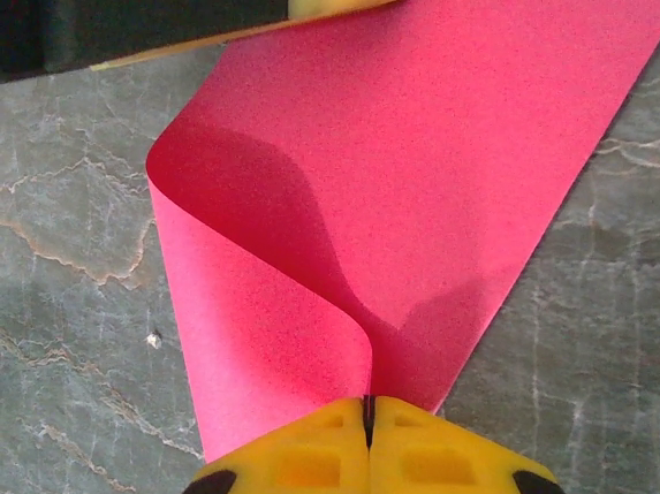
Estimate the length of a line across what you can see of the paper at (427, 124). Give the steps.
Real span ≈ 7.2 cm
Edges: (400, 4), (476, 339)
Span in the image = √((476 − 400)² + (339 − 4)²) = 344 px
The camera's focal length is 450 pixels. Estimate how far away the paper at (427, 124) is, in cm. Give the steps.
Depth = focal length × real span / span in the image = 450 × 7.2 / 344 = 9.4 cm
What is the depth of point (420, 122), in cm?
9.4
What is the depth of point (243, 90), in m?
0.117
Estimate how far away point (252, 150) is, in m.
0.115
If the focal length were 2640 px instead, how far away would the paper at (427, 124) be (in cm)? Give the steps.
Depth = focal length × real span / span in the image = 2640 × 7.2 / 344 = 55.3 cm
